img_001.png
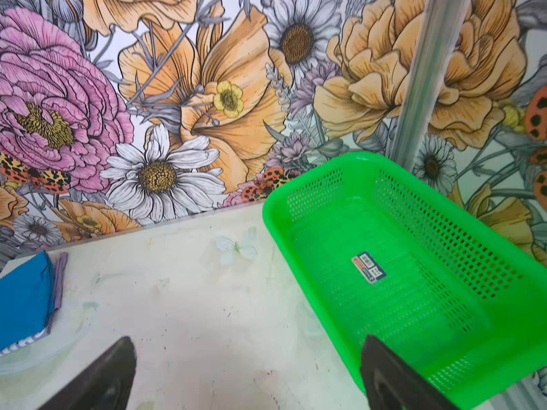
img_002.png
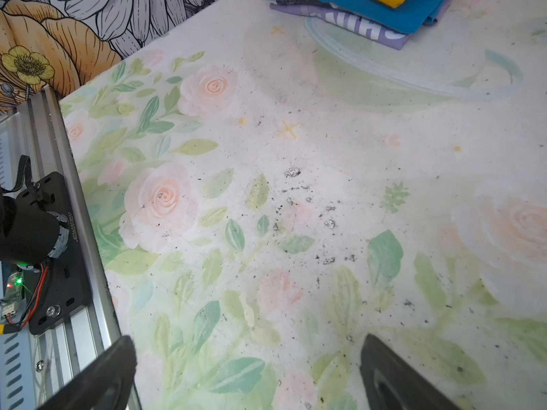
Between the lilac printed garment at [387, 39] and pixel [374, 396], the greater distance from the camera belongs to the lilac printed garment at [387, 39].
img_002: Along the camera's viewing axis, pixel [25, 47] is 0.345 m out.
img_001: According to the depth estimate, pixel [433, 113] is 0.465 m from the camera.
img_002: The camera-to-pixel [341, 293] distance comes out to 0.217 m.
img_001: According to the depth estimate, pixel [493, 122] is 0.355 m from the camera.
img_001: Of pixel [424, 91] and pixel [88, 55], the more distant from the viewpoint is pixel [424, 91].
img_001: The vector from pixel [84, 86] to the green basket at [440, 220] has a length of 0.647 m.
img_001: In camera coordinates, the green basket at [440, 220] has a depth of 0.400 m.
